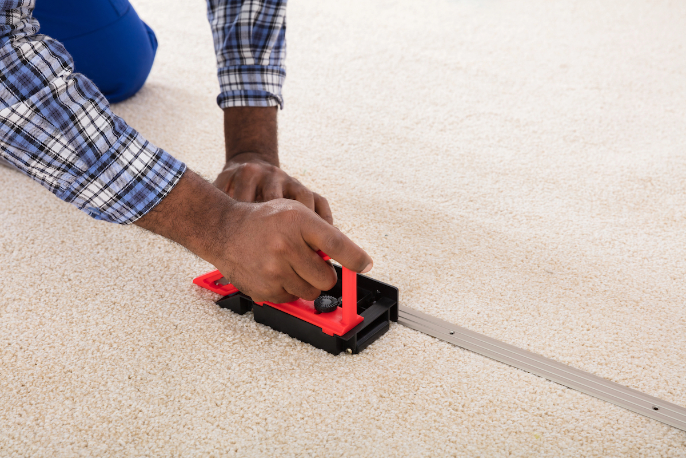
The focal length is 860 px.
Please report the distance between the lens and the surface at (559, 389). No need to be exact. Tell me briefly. It's roughly 0.81 m from the lens.
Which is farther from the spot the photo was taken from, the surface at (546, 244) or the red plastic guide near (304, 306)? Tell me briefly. The surface at (546, 244) is deeper.
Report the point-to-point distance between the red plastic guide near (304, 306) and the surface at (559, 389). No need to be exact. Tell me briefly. 0.26 m or so.
